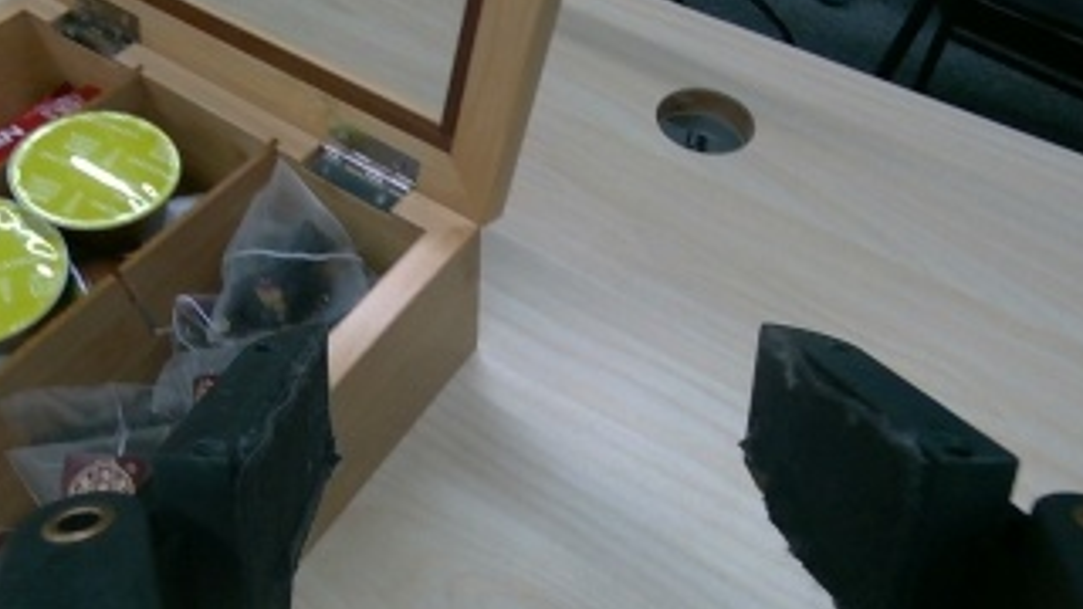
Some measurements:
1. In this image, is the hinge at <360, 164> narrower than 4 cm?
Yep
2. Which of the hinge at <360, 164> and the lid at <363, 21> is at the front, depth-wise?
hinge
